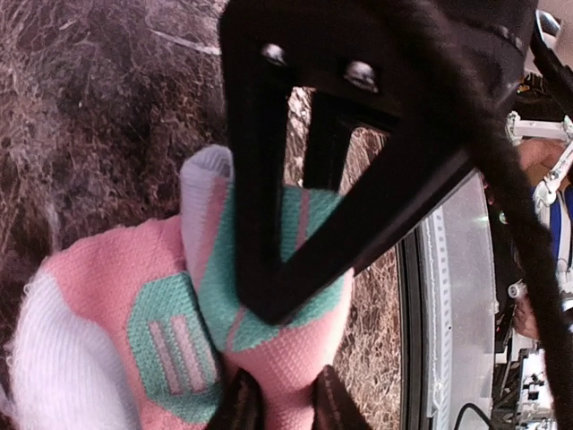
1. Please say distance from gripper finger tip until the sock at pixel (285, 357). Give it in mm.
Close to 23mm.
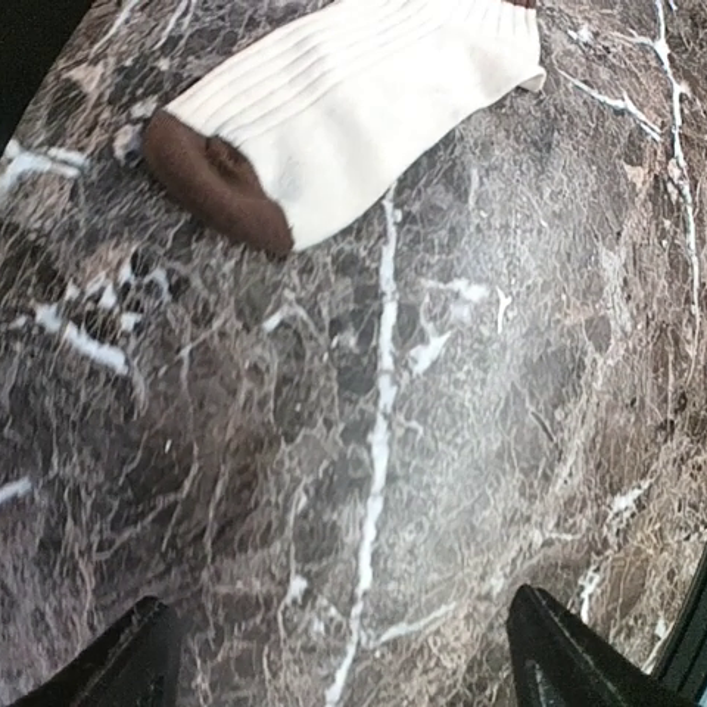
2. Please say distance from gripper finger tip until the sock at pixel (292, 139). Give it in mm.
Close to 151mm.
